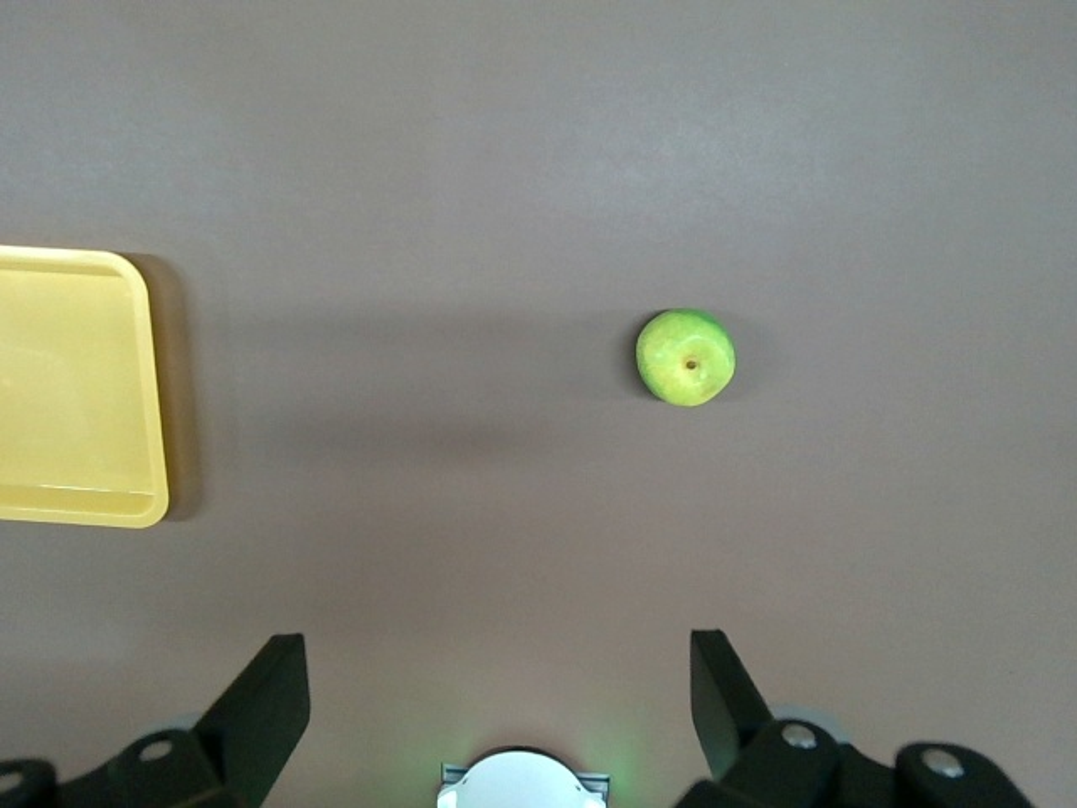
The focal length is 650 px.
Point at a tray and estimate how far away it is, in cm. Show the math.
Location: (76, 386)
Endpoints: (84, 251), (84, 522)
Apparent size = 522 - 251 = 271 px
Physical size ≈ 26.3 cm
Distance = focal length × physical size / apparent size = 650 × 26.3 / 271 = 63.1 cm
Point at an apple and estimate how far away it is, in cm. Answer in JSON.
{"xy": [685, 357], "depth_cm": 52.6}
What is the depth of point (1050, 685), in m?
0.660
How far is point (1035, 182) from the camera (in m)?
0.535
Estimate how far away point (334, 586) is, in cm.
67.0
